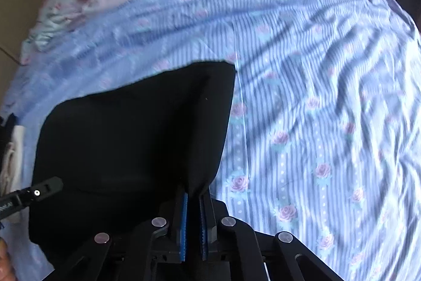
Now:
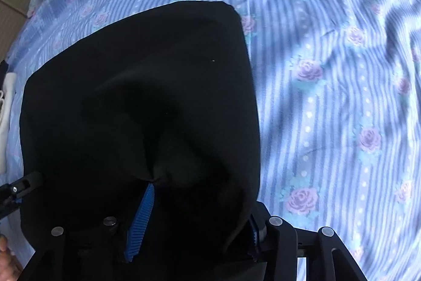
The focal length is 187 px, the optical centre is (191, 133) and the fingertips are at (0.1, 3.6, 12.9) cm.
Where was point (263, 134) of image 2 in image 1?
[256, 180]
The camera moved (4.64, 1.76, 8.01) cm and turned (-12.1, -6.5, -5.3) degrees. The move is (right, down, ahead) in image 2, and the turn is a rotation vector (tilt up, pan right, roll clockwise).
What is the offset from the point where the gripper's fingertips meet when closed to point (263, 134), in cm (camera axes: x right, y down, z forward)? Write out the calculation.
Same point in image 1: (256, 180)
Lens distortion: too large to triangulate
Depth ≈ 11.0 cm
Right of the camera ≈ 4.5 cm
Down from the camera ≈ 0.1 cm
Offset = (right, down, depth) − fingertips = (4.5, 0.1, 11.0) − (0.1, 3.6, 12.9) = (4.4, -3.5, -1.9) cm
Between the fingers? no
